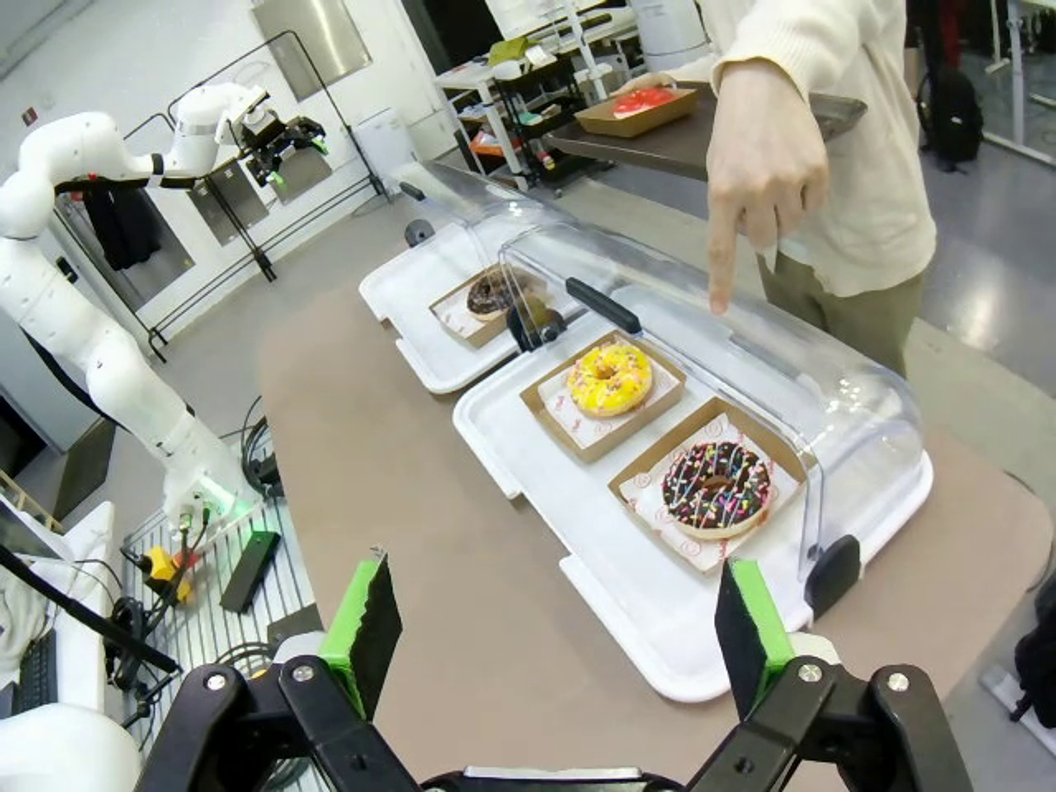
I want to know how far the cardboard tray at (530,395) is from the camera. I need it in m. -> about 0.671 m
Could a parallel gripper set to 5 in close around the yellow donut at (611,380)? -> yes
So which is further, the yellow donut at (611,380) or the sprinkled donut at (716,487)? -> the yellow donut
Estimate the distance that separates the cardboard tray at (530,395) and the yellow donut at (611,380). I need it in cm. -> about 9.8 cm
